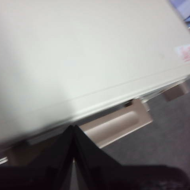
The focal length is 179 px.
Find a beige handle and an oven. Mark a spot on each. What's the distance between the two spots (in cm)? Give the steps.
Beige handle: at (117, 124), depth ≈ 15.2 cm
Oven: at (62, 59), depth ≈ 14.3 cm
Difference across the image ≈ 7.1 cm
Depth difference = 15.2 - 14.3 = 0.9 cm
Total distance = √(difference across the image² + depth difference²) = √(7.1² + 0.9²) = 7.2 cm
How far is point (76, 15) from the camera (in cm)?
16.8
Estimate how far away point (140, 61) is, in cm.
17.8
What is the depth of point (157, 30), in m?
0.210
